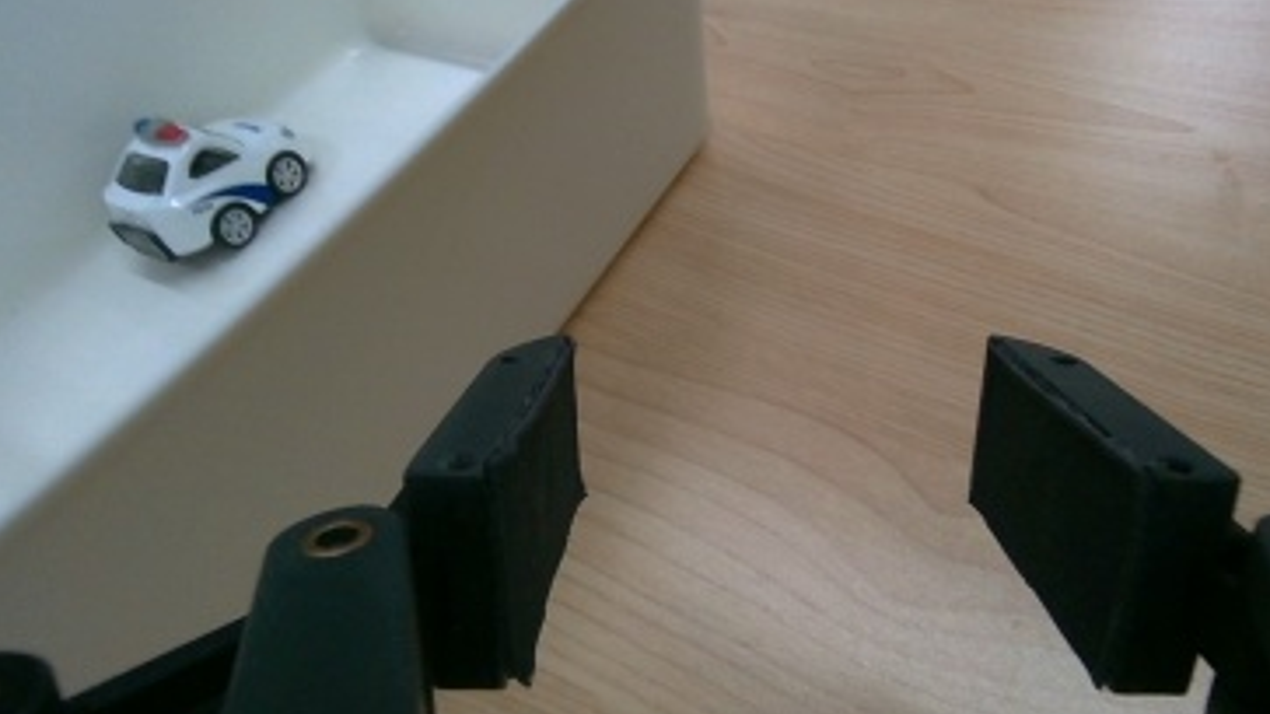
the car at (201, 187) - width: 4.0 cm
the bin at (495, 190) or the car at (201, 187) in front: The bin
